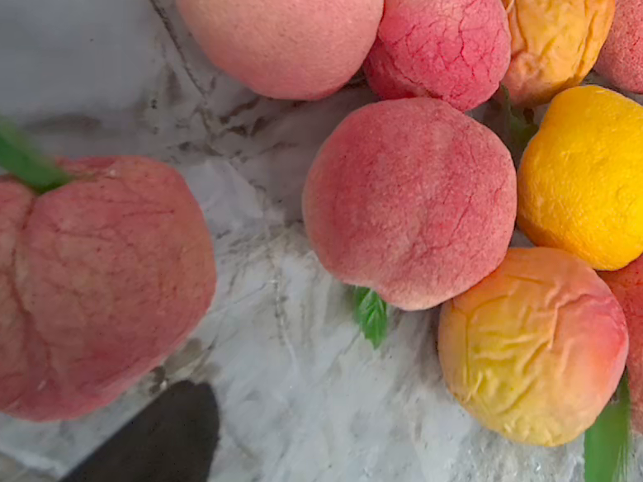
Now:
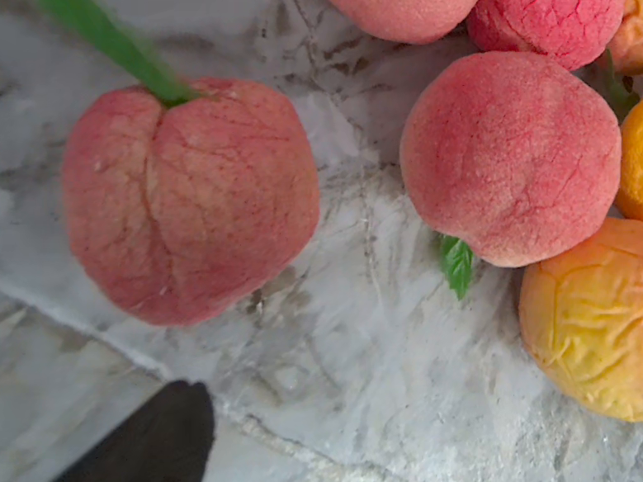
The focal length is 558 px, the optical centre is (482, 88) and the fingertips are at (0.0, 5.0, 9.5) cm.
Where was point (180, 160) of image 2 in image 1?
[52, 247]
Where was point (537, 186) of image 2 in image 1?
[432, 228]
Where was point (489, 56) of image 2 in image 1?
[380, 105]
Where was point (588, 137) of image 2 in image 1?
[479, 174]
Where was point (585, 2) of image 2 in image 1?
[470, 45]
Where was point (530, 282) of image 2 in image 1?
[445, 322]
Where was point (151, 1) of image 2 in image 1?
[28, 83]
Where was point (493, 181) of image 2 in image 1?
[388, 227]
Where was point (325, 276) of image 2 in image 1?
[234, 344]
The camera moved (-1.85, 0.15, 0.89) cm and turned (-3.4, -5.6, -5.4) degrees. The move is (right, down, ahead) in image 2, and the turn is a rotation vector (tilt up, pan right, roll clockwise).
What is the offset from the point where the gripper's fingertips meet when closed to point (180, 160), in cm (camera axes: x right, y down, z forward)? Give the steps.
Same point in image 1: (52, 247)
Lens distortion: small
Without the rotation = (52, 247) rotated by (3.4, 5.6, 5.4) degrees = (127, 167)
Shift in x = 127 - 180 = -53 px
Pixels from centre = 127 - 482 = -355 px
Depth = (focal length * move right - pixels from centre * move ahead) / shift = (558 * (-1.85) - (-355) * 0.89) / (-53) = (-1032.3 - (-315.95)) / (-53) = -716.35 / (-53) = 13.5 cm
Right of the camera = (x - centre x) * depth / focal length = (180 - 482) * 13.5 / 558 = -7.3 cm
Down from the camera = (y - centre y) * depth / focal length = (160 - 88) * 13.5 / 558 = 1.7 cm
Offset = (right, down, depth) - fingertips = (-7.3, 1.7, 13.5) - (0.0, 5.0, 9.5) = (-7.3, -3.3, 4.0) cm
Would the fingertips close on that exact spot? no
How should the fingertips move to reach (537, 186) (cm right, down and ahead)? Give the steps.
Same point in image 1: (432, 228)
Lens distortion: small
Without the rotation = (432, 228) rotated by (3.4, 5.6, 5.4) degrees = (476, 190)
Shift in x = 476 - 537 = -61 px
Pixels from centre = 476 - 482 = -6 px
Depth = (focal length * move right - pixels from centre * move ahead) / shift = (558 * (-1.85) - (-6) * 0.89) / (-61) = (-1032.3 - (-5.34)) / (-61) = -1026.96 / (-61) = 16.8 cm
Right of the camera ≈ 1.6 cm
Down from the camera ≈ 2.7 cm
Offset = (right, down, depth) - fingertips = (1.6, 2.7, 16.8) - (0.0, 5.0, 9.5) = (1.6, -2.3, 7.3) cm
Would the fingertips close on that exact spot? no
